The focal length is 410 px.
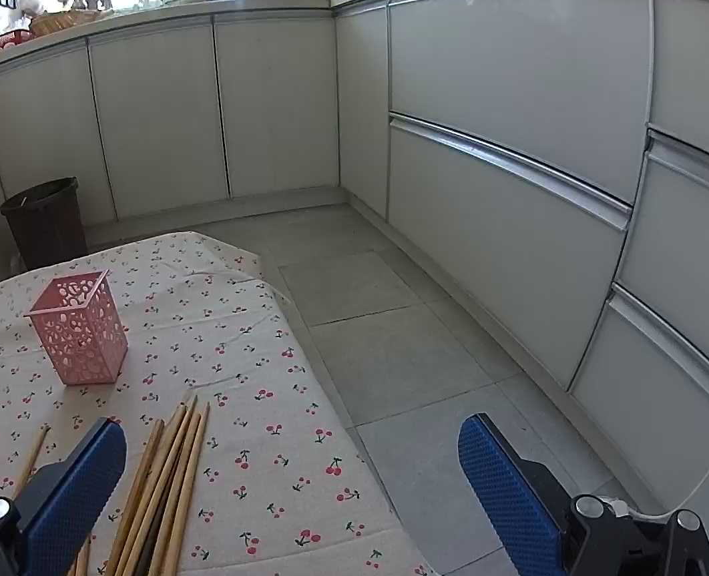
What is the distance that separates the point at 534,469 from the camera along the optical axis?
0.09 m

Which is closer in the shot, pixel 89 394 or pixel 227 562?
pixel 227 562

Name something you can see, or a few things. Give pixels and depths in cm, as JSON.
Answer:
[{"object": "floor", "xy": [406, 334], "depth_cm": 89.4}]

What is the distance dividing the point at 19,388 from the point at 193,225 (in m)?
1.09

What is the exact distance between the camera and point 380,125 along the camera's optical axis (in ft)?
3.58

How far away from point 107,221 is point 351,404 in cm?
107.0

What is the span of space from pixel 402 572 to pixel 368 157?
114.5cm

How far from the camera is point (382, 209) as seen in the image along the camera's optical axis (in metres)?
1.21

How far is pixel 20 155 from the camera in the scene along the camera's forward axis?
96.4 cm

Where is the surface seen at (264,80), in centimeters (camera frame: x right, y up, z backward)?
(-27.0, 68.2, -120.1)

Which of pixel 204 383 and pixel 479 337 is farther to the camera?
pixel 479 337

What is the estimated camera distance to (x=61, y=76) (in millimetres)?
913

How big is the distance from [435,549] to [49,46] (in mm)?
1567

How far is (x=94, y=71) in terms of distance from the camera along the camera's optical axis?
95.7cm

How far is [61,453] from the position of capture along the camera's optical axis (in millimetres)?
286

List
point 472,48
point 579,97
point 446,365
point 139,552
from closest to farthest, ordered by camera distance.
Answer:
point 139,552 < point 579,97 < point 472,48 < point 446,365

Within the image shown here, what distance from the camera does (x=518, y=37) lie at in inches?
21.62

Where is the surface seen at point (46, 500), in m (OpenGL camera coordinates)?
(-0.062, -0.044, -0.058)
